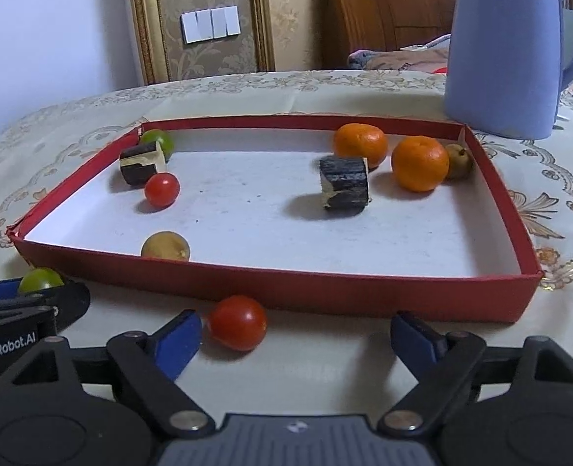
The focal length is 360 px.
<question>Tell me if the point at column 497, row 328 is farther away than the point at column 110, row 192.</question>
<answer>no</answer>
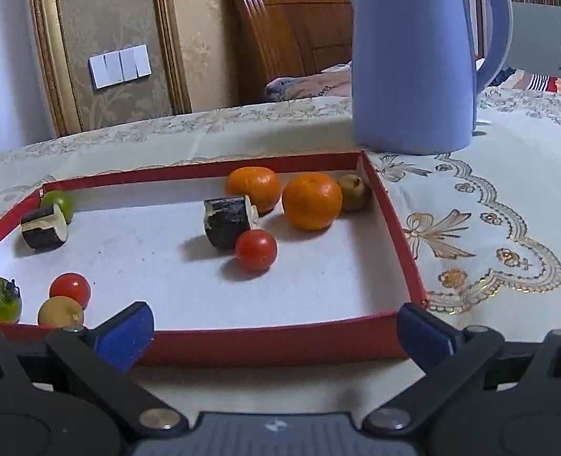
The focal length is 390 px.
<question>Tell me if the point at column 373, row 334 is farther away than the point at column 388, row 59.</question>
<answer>no</answer>
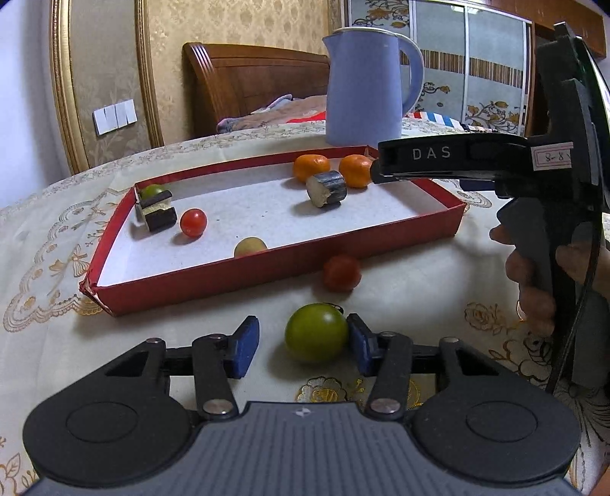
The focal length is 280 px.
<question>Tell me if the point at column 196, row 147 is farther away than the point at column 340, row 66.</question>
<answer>yes</answer>
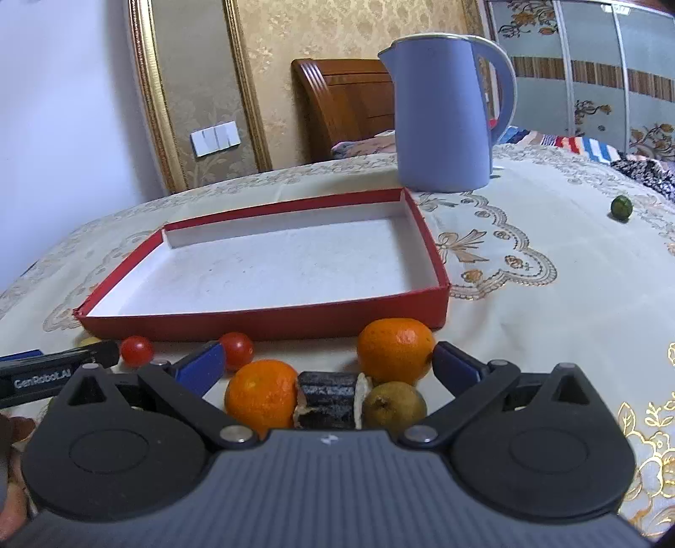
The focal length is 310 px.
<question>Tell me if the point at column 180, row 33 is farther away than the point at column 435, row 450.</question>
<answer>yes</answer>
